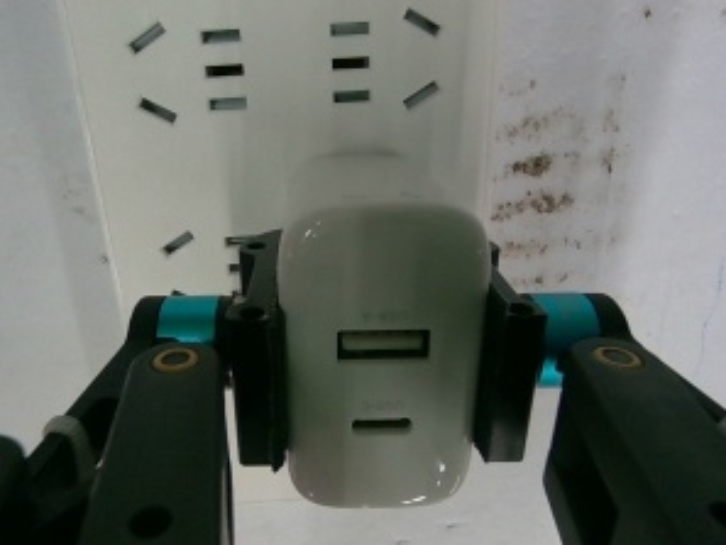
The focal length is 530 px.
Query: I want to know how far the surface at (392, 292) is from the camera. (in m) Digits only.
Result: 0.081
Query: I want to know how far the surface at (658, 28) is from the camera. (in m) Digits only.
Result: 0.141
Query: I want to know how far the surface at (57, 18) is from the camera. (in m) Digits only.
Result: 0.120
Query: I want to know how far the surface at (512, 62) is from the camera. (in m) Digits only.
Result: 0.139
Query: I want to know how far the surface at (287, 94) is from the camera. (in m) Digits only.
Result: 0.107
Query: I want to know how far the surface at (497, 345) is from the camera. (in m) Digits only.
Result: 0.085
